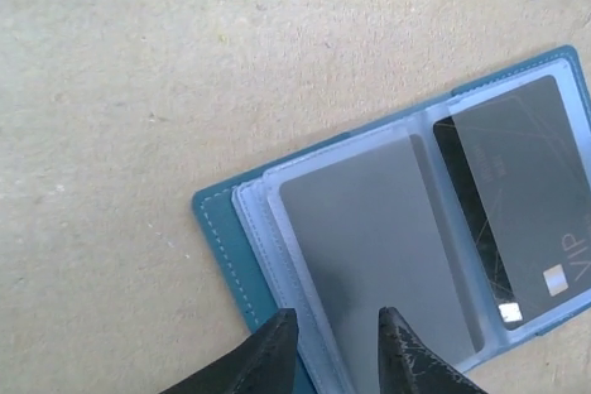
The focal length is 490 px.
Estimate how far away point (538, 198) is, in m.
0.188
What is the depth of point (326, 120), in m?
0.171
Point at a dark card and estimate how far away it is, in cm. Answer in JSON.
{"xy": [510, 153], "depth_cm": 18.4}
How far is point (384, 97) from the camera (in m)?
0.178
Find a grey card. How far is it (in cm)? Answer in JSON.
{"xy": [359, 212], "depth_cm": 16.7}
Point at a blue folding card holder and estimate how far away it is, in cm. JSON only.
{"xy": [467, 210], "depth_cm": 18.0}
